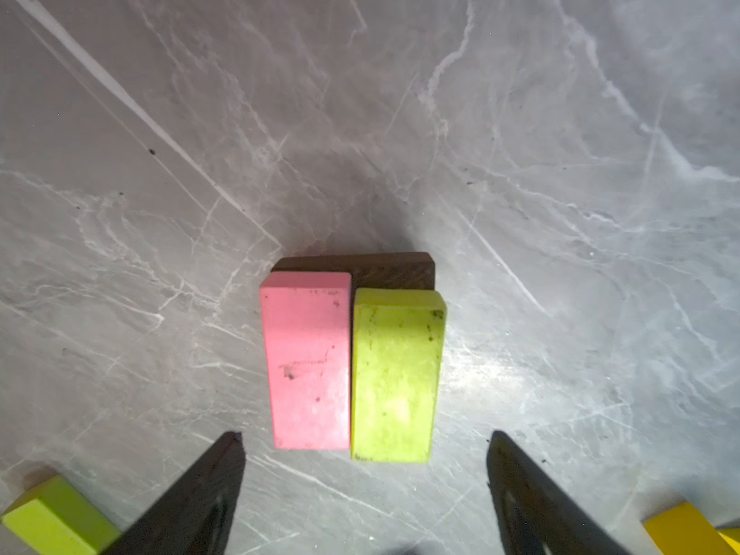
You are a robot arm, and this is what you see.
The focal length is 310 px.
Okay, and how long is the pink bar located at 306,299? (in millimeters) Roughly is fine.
63
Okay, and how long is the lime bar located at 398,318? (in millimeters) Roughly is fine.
62
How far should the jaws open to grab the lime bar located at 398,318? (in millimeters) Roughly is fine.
30
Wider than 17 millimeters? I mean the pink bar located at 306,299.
yes
